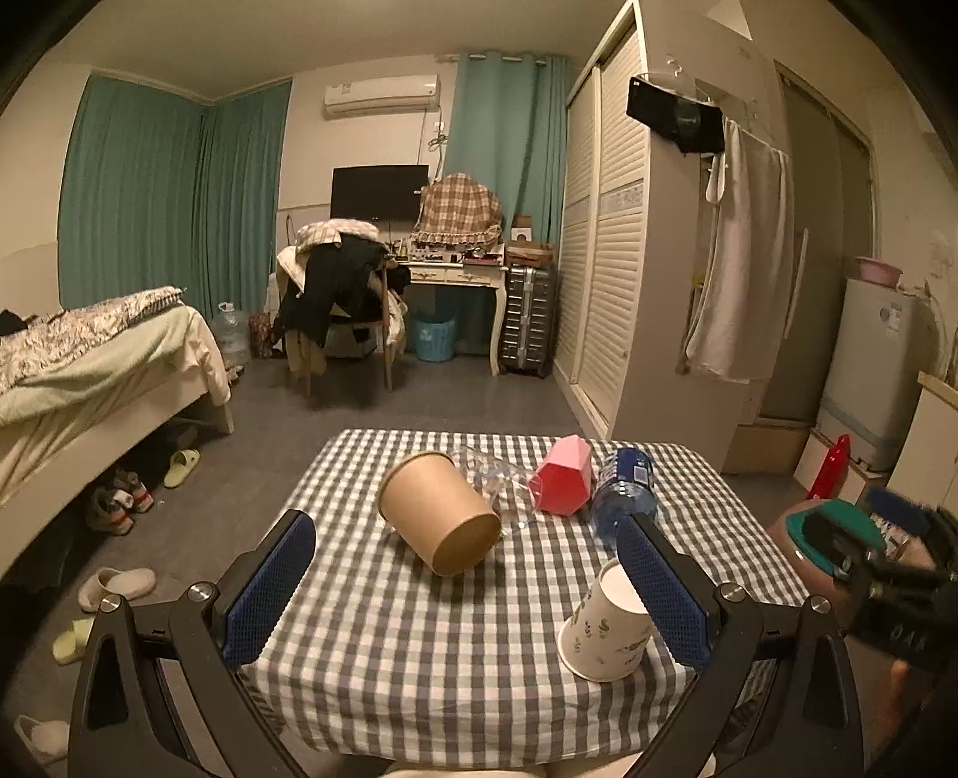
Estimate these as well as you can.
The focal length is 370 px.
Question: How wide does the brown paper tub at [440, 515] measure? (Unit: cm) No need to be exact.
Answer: Approx. 8 cm

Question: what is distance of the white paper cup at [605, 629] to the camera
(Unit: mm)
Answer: Approx. 193 mm

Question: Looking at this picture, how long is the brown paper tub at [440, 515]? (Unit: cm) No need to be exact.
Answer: Approx. 12 cm

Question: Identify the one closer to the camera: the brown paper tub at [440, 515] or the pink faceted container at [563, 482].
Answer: The brown paper tub

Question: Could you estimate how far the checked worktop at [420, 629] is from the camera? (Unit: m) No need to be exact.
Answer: Approx. 0.25 m

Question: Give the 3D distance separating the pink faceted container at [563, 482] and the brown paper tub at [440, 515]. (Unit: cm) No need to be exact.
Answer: Approx. 16 cm

